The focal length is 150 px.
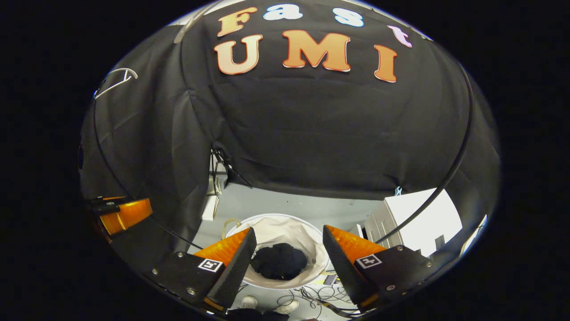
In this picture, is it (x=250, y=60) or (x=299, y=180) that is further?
(x=299, y=180)

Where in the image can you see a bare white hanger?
[110,87]

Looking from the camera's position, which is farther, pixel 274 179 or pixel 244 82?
pixel 274 179

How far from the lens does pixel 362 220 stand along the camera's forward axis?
3.562ft

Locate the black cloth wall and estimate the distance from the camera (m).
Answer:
(311, 133), 0.948 m

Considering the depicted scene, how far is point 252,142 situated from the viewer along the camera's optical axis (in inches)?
42.82

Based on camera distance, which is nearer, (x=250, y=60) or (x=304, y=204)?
(x=250, y=60)

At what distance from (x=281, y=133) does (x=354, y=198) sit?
3.326ft

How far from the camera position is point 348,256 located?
0.087 m

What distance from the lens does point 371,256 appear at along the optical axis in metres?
0.073

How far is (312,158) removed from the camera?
1.095 metres

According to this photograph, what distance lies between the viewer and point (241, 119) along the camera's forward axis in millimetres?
951

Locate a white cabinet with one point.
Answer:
(418, 223)

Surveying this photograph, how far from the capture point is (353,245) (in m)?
0.102

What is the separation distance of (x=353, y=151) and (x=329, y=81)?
59.4 centimetres

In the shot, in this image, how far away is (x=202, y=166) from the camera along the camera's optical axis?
112.2 centimetres

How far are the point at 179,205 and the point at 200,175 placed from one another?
394 millimetres

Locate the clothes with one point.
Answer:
[279, 261]

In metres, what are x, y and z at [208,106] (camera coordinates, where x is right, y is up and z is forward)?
(-0.604, 0.507, 0.901)

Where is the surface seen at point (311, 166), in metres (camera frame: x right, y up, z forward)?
(0.204, -0.019, 1.151)

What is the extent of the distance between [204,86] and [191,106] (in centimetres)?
21.0
